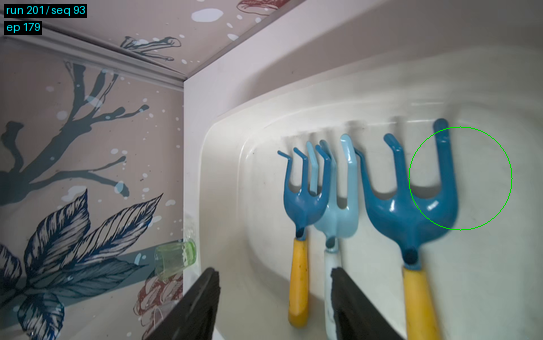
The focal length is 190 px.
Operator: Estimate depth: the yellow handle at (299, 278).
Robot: 0.24 m
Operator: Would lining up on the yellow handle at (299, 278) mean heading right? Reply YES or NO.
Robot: YES
